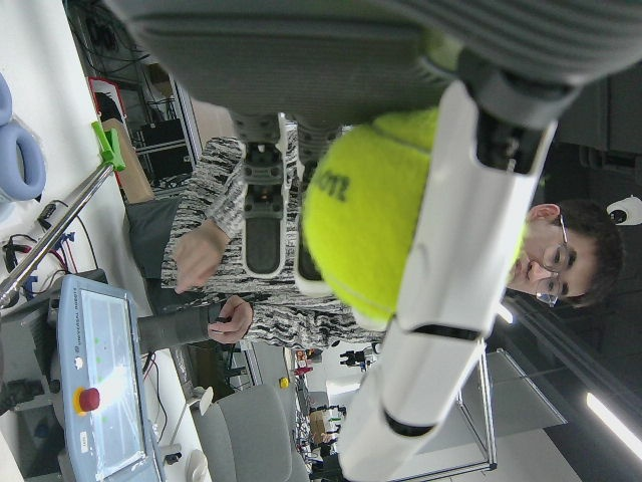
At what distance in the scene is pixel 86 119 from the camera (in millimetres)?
1037

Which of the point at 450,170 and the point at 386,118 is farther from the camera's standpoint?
the point at 386,118

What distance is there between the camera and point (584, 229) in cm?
90.1

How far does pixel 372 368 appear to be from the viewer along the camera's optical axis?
9.7cm

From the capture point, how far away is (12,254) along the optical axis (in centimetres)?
66.2

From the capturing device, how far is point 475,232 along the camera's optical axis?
2.89 inches

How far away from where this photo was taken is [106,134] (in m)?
1.150

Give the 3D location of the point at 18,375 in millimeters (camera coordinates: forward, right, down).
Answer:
(577, -380, 170)

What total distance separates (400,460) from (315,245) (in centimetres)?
5.1

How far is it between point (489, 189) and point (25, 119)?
915mm

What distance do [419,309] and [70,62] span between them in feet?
3.794

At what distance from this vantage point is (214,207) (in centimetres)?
103.2

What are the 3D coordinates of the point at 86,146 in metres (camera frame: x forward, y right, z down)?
(1.012, -0.515, -0.203)

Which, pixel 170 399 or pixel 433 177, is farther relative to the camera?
pixel 170 399

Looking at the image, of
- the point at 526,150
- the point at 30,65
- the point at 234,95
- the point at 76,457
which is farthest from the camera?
the point at 30,65

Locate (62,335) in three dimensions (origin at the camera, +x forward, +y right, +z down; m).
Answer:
(0.609, -0.342, 0.127)

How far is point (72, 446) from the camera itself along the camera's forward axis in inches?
23.16

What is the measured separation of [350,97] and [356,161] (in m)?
0.012

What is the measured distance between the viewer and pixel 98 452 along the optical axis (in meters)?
0.643

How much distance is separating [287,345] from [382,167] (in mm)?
1061

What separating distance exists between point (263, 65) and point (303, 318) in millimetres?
1029

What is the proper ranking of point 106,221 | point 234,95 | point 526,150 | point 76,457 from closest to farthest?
point 526,150
point 234,95
point 76,457
point 106,221

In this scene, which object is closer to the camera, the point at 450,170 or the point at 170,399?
the point at 450,170
